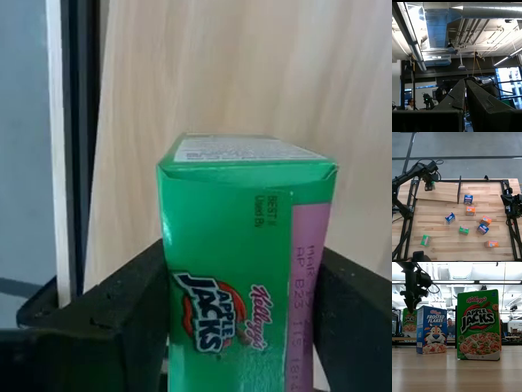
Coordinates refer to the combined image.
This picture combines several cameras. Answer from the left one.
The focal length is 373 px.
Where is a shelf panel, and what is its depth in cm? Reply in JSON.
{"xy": [383, 116], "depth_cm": 20.7}
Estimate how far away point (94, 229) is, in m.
0.262
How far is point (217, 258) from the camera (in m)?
0.082
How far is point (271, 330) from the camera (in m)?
0.086
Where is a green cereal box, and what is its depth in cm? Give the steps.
Location: (248, 227)
Opposite edges: (166, 262), (320, 262)
Apparent size = 320 - 166 = 154 px
True size: about 3.5 cm
Distance from the camera = focal length * true size / apparent size = 373 * 3.5 / 154 = 8.5 cm
